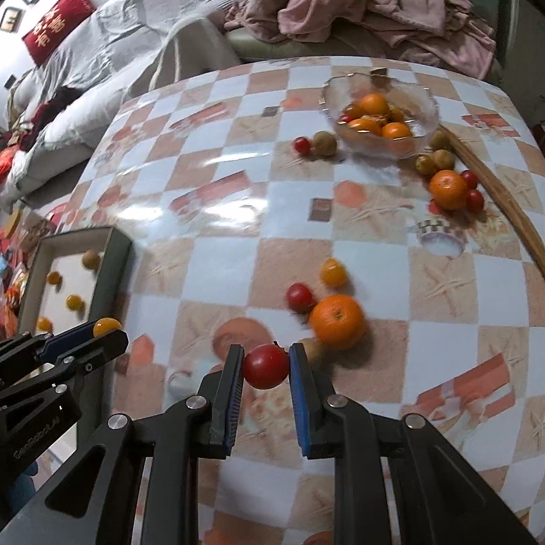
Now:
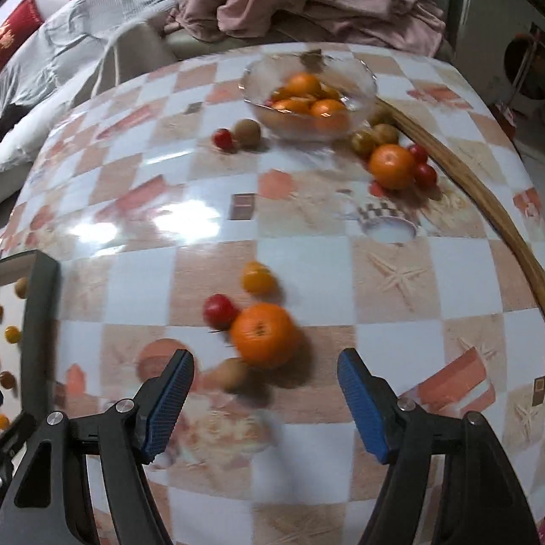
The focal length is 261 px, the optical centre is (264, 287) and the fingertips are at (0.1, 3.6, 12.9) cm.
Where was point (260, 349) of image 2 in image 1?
[336, 332]
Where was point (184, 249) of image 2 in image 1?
[266, 240]
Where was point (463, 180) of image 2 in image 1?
[506, 206]
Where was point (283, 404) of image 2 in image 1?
[343, 382]
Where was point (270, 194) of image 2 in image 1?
[345, 201]
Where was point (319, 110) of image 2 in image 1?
[390, 132]
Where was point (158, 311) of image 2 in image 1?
[239, 292]
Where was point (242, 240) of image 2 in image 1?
[319, 239]
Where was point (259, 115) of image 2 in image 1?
[337, 130]
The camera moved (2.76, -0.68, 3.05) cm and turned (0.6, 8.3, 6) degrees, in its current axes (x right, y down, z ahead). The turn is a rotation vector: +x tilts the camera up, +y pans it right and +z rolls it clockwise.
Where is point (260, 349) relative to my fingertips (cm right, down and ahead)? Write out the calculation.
In image 1: (336, 332)
Lens distortion: too large to triangulate
Depth ≈ 13.7 cm
Right of the camera = (x - centre x) * depth / focal length = (260 - 264) * 13.7 / 261 = -0.2 cm
Down from the camera = (y - centre y) * depth / focal length = (349 - 287) * 13.7 / 261 = 3.3 cm
From the fingertips = (right, down, depth) - fingertips = (-0.2, 3.3, 13.7) - (0.1, 3.6, 12.9) = (-0.3, -0.3, 0.8) cm
Between the fingers? maybe
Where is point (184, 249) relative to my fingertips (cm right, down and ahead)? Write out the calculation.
In image 1: (266, 240)
Lens distortion: too large to triangulate
Depth ≈ 19.6 cm
Right of the camera ≈ -6.3 cm
Down from the camera ≈ -3.0 cm
From the fingertips = (right, down, depth) - fingertips = (-6.3, -3.0, 19.6) - (0.1, 3.6, 12.9) = (-6.4, -6.6, 6.7) cm
Between the fingers? no
